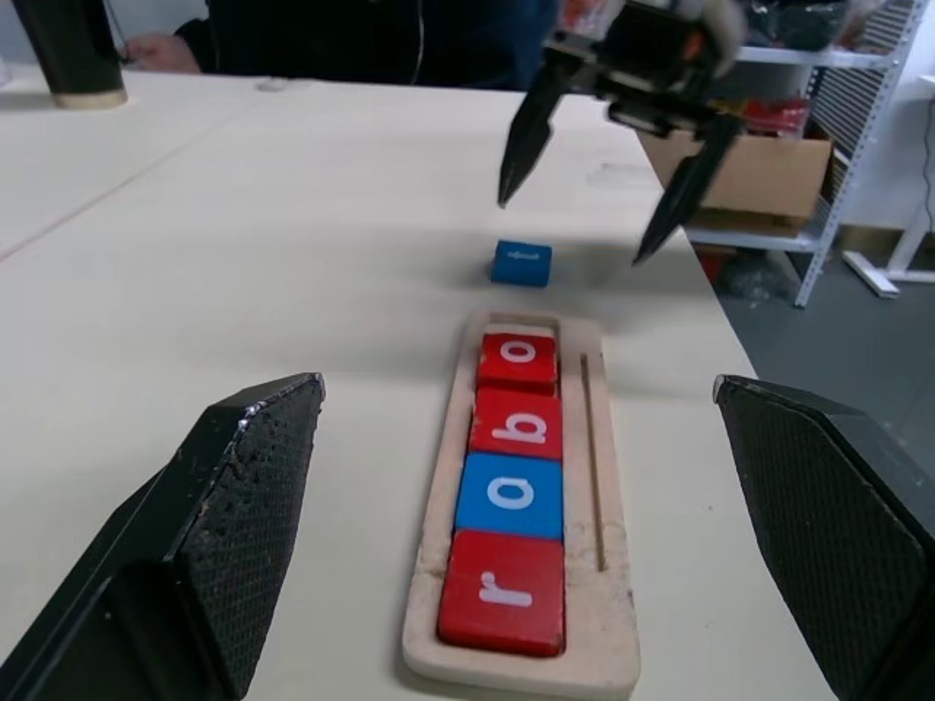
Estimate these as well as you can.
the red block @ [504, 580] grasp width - 0.031 m
